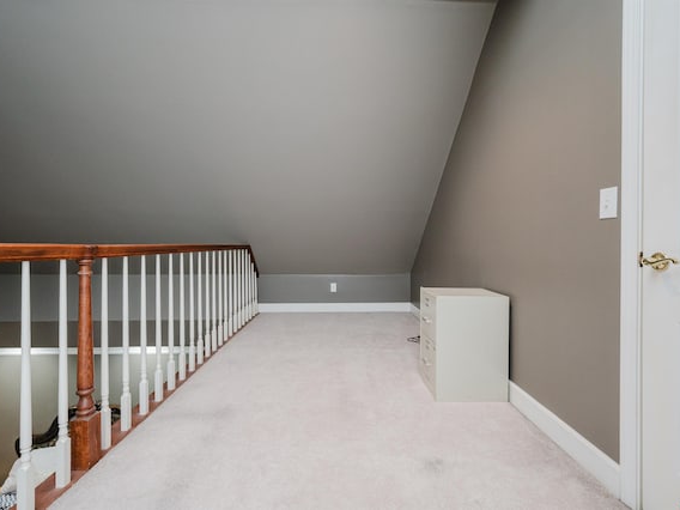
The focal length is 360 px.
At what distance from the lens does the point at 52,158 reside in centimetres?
326

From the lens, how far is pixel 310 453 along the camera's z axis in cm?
141

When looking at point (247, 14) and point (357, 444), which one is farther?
point (247, 14)

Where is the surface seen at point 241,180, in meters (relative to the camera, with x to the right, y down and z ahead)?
(-0.96, -0.72, 3.44)

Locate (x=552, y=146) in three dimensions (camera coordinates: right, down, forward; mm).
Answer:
(921, -472, 1595)

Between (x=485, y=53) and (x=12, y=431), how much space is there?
5953 millimetres

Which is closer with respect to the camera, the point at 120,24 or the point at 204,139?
the point at 120,24

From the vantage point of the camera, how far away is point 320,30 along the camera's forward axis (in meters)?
2.49

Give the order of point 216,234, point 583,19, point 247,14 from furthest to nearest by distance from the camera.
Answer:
point 216,234 > point 247,14 > point 583,19

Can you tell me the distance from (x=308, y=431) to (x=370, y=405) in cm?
41

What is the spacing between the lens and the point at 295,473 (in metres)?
1.29

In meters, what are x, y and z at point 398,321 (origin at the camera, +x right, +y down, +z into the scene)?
(0.66, 0.76, 4.16)

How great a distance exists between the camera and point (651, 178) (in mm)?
1126

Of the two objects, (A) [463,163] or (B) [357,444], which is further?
(A) [463,163]

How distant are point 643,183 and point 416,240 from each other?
3.09 metres

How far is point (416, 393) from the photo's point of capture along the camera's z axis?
6.65 feet

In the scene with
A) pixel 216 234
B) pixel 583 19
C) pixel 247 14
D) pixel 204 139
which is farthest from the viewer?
pixel 216 234

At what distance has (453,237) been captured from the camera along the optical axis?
3.02 m

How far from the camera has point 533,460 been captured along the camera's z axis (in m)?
1.40

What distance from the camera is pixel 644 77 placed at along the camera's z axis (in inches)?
44.9

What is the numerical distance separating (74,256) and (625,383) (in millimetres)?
1930

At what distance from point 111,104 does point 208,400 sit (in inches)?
99.1

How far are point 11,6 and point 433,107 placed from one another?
3.07 m
